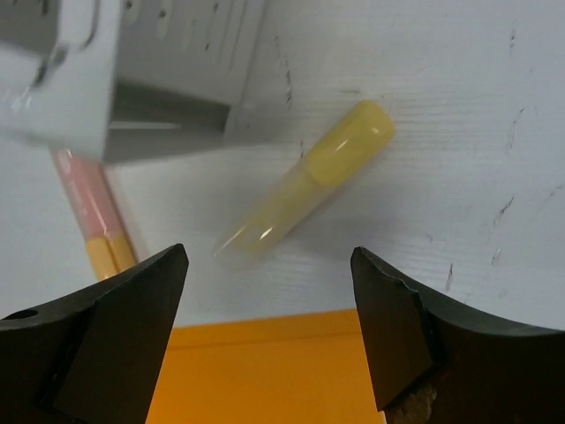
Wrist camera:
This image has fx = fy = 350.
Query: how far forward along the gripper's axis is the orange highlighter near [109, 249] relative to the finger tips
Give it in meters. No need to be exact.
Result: roughly 0.03 meters
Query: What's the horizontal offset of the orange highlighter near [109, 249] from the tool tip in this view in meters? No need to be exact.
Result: 0.10 meters to the left
